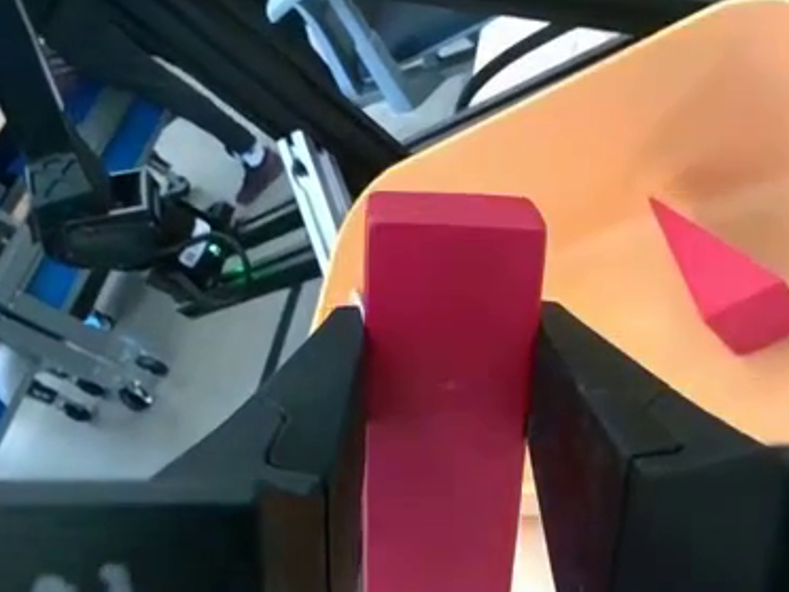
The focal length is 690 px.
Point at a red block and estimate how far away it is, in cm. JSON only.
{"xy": [749, 308], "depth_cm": 21.5}
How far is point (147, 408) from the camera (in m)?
2.386
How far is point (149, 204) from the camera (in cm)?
48.8
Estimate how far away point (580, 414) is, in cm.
7.1
